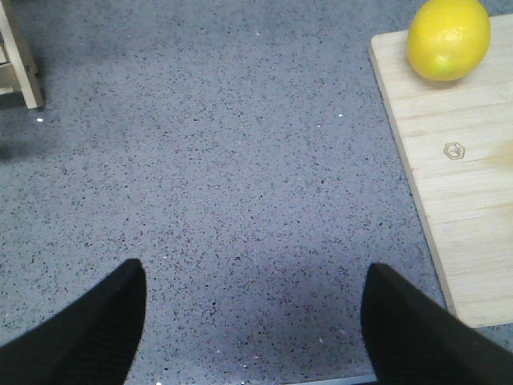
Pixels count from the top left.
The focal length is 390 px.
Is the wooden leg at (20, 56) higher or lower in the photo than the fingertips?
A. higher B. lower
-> A.
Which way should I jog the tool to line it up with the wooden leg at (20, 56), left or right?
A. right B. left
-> B.
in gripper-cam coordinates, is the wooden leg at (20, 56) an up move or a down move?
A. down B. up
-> B.
